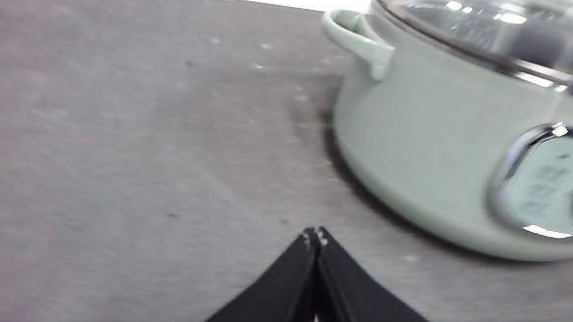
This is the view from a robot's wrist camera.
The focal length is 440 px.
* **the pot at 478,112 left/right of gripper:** Right.
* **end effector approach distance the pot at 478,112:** 13 cm.
